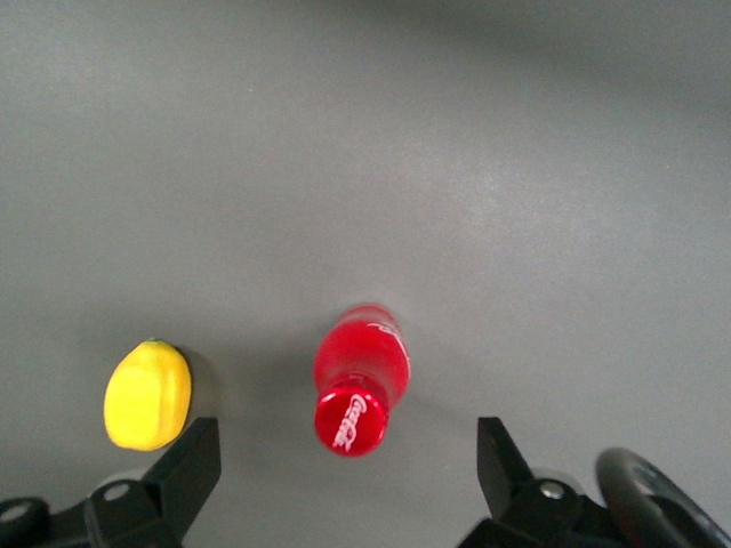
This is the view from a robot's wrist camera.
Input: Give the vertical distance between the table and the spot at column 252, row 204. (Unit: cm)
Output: It's 0.0 cm up.
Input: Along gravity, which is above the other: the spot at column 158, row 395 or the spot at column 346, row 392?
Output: It's the spot at column 346, row 392.
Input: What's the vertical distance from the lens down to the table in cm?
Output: It's 33.1 cm up.
